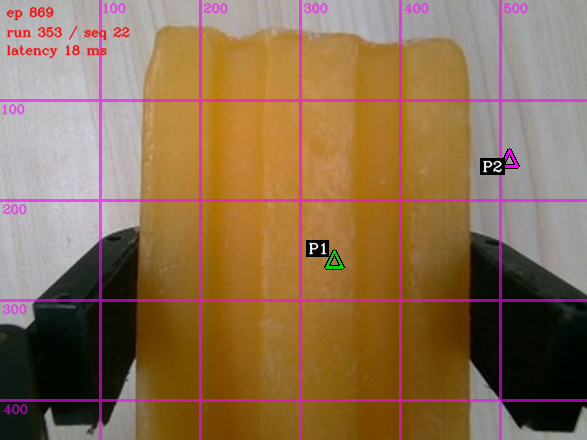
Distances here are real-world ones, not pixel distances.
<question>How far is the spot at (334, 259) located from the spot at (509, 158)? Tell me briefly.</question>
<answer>14.0 cm or so.</answer>
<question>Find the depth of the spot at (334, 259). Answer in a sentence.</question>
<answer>I'd estimate 7.7 cm.</answer>
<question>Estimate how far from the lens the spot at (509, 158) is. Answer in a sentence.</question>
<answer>The spot at (509, 158) sits about 18.3 cm away.</answer>
